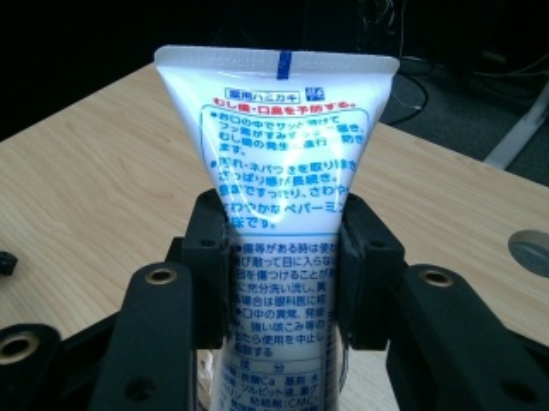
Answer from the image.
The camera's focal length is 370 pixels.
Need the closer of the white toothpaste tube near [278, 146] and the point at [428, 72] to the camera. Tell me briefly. The white toothpaste tube near [278, 146] is closer.
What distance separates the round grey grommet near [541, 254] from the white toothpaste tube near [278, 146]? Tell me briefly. They're about 35 cm apart.
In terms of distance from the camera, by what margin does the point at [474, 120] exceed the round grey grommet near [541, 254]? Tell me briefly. The point at [474, 120] is 115 cm farther back.
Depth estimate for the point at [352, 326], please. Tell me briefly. Roughly 8 cm from the viewpoint.
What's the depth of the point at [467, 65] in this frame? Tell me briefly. Estimated at 142 cm.
